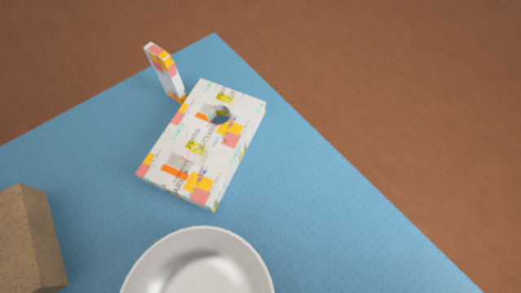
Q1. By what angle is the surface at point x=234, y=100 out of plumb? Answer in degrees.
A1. 90

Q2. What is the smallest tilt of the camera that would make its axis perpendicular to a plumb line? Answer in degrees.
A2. 64

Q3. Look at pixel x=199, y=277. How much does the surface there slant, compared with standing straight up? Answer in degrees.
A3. 89

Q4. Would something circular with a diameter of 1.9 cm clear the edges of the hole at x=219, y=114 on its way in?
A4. yes

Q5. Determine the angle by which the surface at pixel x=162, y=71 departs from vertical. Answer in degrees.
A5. 0

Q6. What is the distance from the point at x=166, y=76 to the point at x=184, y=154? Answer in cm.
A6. 12.2

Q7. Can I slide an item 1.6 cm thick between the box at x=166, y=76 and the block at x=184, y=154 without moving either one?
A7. no

